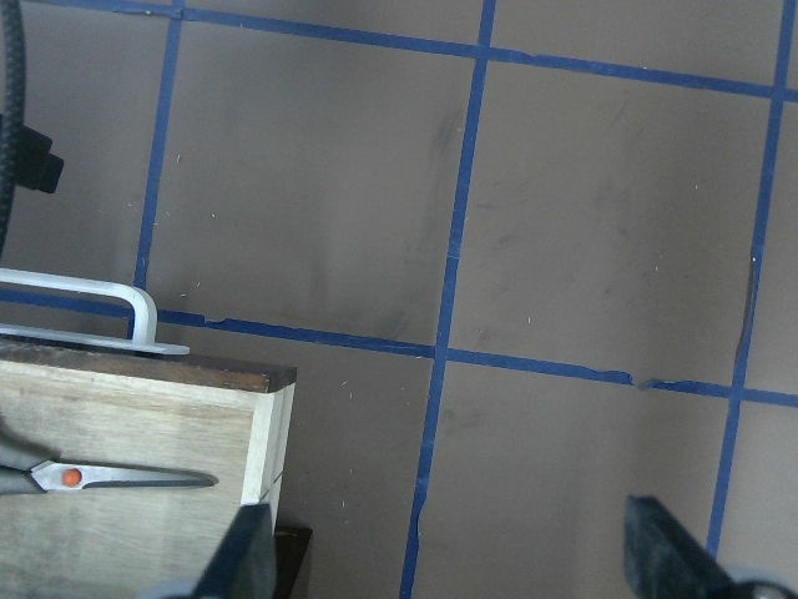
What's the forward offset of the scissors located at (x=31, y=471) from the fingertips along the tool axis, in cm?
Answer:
Close to 16.4 cm.
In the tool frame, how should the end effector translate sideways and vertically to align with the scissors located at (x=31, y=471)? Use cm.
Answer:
The gripper should go 22.6 cm to the left and 5.7 cm down.
